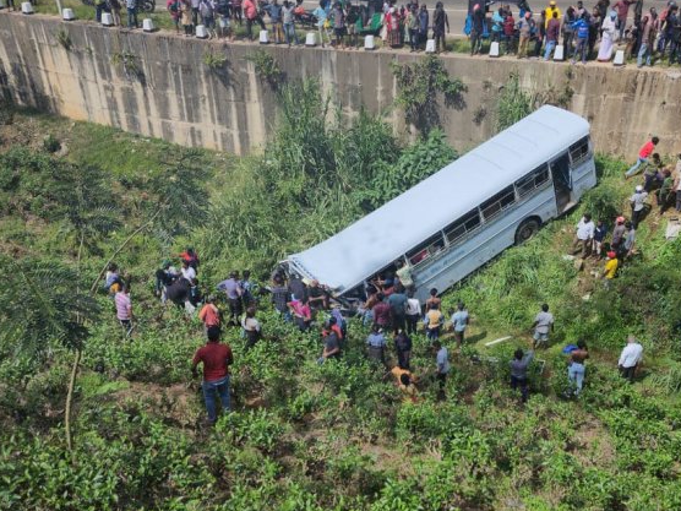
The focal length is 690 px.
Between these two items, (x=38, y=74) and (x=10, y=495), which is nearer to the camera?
(x=10, y=495)

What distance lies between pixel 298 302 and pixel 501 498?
5.81 m

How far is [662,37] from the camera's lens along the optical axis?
1636 centimetres

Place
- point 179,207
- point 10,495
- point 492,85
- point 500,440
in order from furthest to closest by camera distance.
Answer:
point 492,85 → point 179,207 → point 500,440 → point 10,495

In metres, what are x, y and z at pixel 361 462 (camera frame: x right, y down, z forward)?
(0.27, 2.55, 8.57)

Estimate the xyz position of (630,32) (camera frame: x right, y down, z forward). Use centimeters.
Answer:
(744, -574, 1711)

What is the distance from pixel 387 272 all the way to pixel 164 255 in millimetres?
7472

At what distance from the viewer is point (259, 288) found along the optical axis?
14609mm

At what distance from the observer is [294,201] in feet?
64.2

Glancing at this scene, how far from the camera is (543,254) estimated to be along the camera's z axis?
14995mm

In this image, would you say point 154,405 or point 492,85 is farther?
point 492,85

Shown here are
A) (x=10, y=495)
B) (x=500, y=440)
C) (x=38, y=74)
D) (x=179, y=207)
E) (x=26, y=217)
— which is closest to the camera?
(x=10, y=495)

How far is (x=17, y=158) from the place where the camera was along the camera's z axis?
24.5m

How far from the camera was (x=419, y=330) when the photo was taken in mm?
13568

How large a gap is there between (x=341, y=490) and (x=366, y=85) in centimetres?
1439

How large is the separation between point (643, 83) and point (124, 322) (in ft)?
42.8

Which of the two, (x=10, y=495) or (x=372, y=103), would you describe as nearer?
(x=10, y=495)

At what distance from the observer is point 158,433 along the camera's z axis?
856 centimetres

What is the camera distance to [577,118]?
15.3 m

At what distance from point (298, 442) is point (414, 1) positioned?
1449 centimetres

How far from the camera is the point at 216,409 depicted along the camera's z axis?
9.94m

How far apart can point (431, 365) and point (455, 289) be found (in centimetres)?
379

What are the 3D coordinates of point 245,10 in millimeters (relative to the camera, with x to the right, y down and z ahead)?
(-2898, -7560, 21593)
